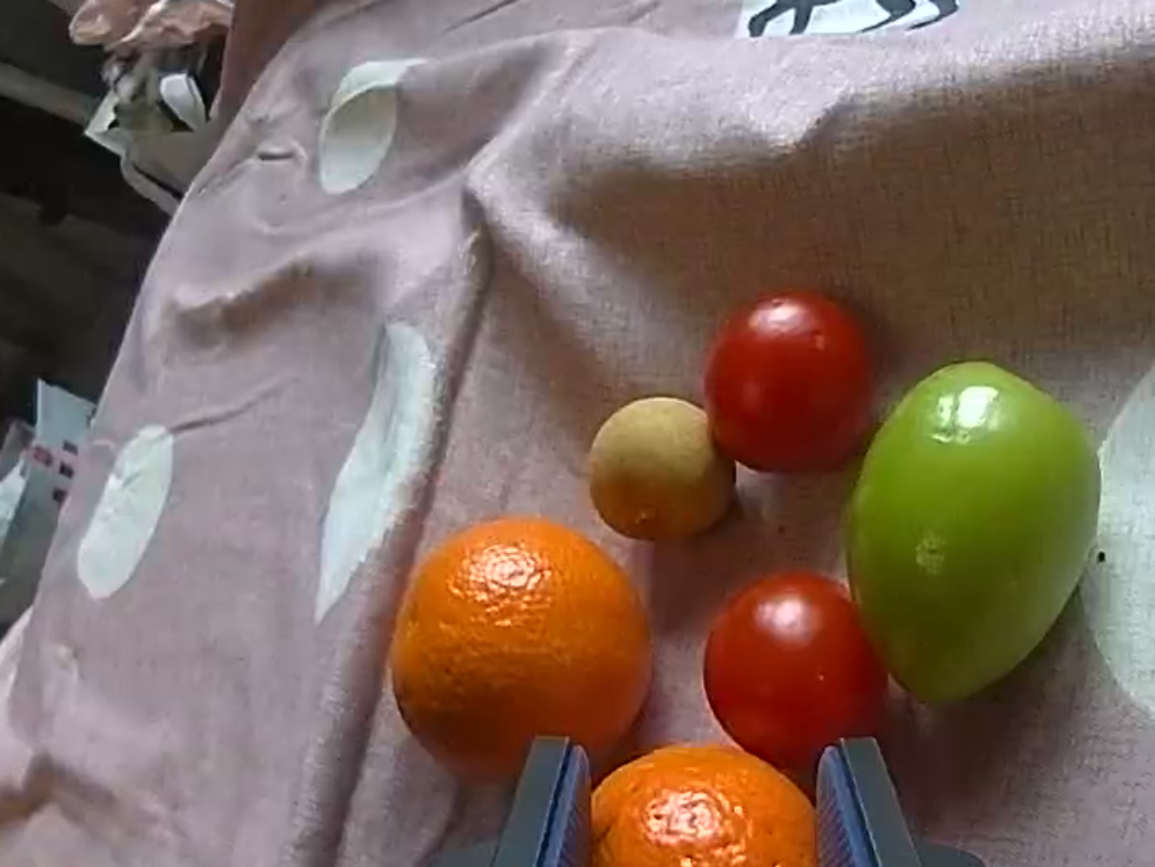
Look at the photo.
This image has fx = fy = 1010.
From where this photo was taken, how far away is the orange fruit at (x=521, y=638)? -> 15.5 centimeters
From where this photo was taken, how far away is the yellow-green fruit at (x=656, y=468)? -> 17.3 centimeters
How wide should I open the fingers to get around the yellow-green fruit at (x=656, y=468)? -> 2.6 centimeters
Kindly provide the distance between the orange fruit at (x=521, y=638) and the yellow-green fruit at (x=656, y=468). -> 3.9 centimeters
